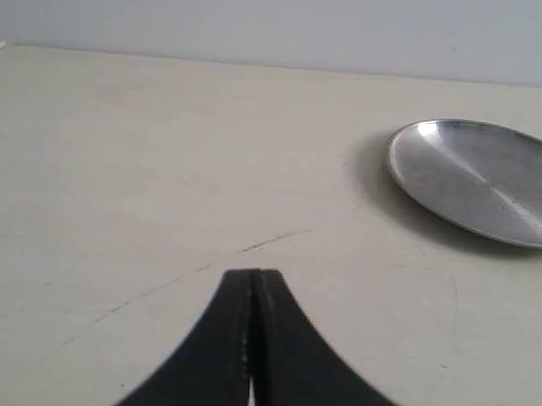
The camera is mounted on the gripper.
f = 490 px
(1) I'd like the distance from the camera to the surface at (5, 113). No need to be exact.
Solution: 51 centimetres
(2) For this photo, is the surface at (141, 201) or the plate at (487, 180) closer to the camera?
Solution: The surface at (141, 201)
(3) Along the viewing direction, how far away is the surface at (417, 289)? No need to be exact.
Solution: 37 centimetres
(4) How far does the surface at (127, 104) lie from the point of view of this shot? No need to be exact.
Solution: 56 centimetres
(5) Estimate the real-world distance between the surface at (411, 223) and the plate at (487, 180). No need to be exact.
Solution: 12 centimetres
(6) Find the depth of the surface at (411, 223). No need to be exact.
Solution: 43 centimetres
